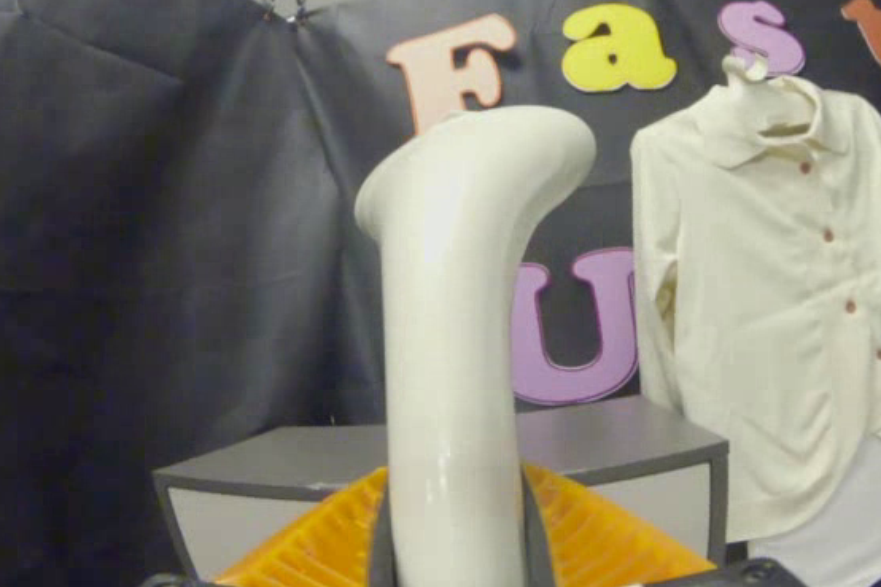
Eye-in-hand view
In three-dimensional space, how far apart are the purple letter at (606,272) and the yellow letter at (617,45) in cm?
Straight line: 55.1cm.

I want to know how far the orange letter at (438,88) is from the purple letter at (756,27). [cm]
74.6cm or so.

